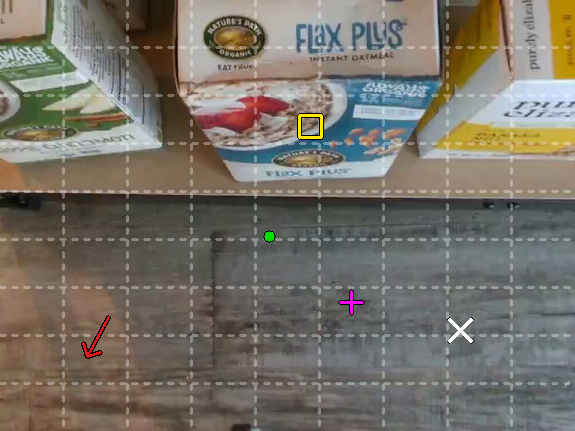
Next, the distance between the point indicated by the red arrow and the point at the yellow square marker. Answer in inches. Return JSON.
{"answer_in": 13.8}
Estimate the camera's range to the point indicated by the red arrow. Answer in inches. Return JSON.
{"answer_in": 20.7}
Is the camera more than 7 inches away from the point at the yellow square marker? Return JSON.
{"answer": true}
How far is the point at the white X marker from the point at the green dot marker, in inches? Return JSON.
{"answer_in": 7.9}
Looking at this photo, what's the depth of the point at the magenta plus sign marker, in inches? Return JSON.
{"answer_in": 20.4}
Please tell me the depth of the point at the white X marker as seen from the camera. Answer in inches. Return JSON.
{"answer_in": 20.2}
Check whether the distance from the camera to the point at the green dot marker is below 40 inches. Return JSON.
{"answer": true}
